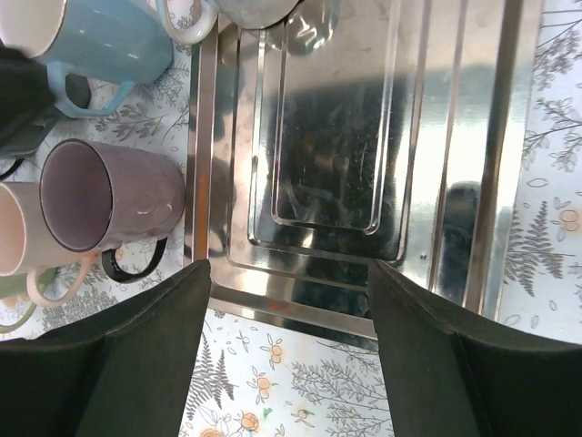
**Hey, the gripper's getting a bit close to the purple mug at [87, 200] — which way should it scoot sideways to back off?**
Right

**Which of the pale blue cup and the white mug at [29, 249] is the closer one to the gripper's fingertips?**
The pale blue cup

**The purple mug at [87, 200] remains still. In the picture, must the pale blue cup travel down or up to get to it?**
Down

